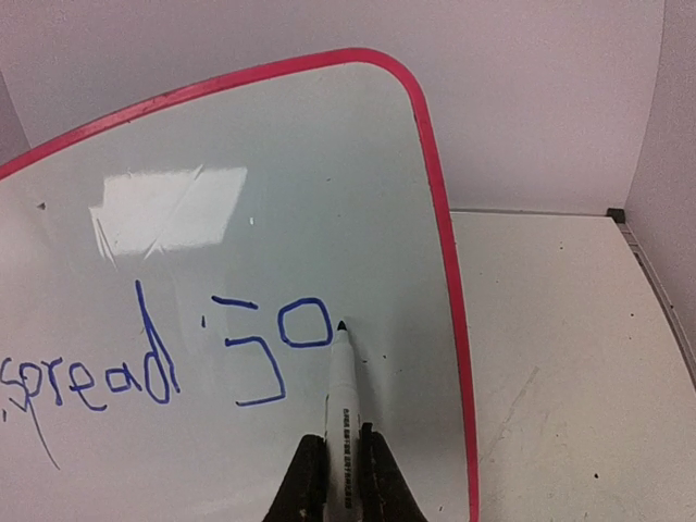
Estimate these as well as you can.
Ranking point [536, 49] and point [53, 17] by distance from the camera, which comes out farther? -> point [53, 17]
Ranking point [532, 92] and point [62, 120] by distance from the camera, which comes out farther? -> point [62, 120]
Ranking point [387, 320] and point [373, 469] by distance from the camera, which comes out farther? -> point [387, 320]
